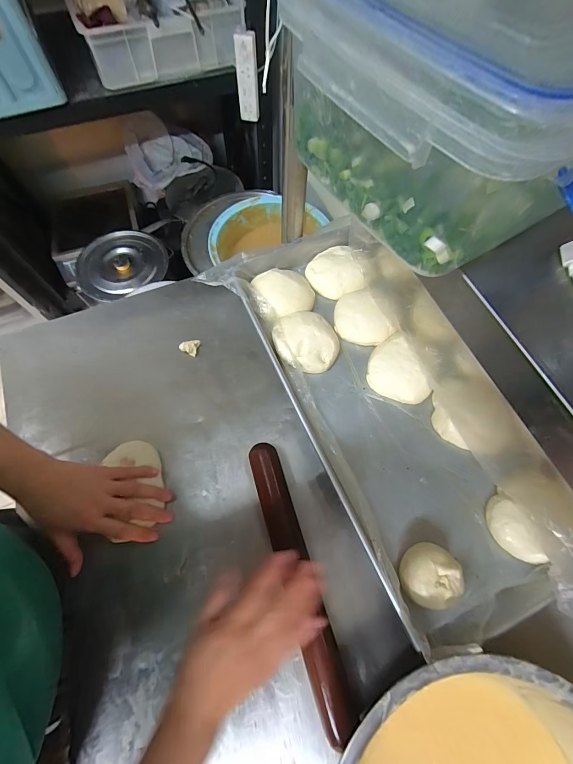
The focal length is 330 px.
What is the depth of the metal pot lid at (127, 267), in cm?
119.3
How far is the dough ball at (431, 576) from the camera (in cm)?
39.7
